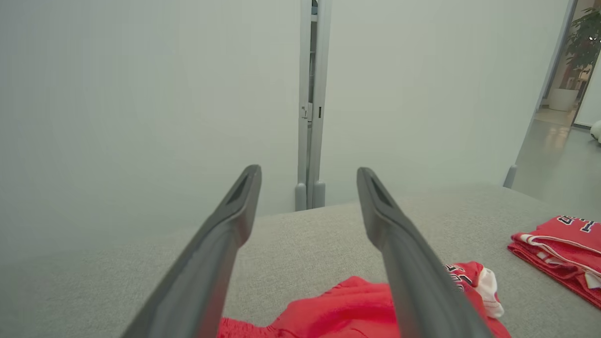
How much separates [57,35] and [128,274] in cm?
56.7

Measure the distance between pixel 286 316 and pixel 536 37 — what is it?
1.307m

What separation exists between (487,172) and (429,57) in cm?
66.8

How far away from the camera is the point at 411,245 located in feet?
0.227

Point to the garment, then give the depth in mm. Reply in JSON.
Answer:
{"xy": [331, 312], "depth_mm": 217}

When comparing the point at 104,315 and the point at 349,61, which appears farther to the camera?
the point at 349,61

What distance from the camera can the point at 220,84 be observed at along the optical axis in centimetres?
64.0

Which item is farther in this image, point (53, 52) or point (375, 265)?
point (53, 52)

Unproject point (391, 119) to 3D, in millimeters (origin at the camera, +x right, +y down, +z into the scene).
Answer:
(320, -175, 838)

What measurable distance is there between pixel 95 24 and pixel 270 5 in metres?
0.405

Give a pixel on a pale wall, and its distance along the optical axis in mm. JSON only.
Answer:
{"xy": [134, 90], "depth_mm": 585}

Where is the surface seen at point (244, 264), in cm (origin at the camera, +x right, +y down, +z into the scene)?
(-7.5, 12.9, 33.0)

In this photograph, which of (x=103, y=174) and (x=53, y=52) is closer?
(x=53, y=52)

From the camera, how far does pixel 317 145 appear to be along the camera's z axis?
31.49 inches

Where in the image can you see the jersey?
(573, 253)

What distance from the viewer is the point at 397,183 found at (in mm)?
963

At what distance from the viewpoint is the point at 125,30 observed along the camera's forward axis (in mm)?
532

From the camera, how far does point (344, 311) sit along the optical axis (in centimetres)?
21.9

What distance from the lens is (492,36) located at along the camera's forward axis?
81.3 cm

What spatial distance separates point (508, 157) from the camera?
1.101 metres
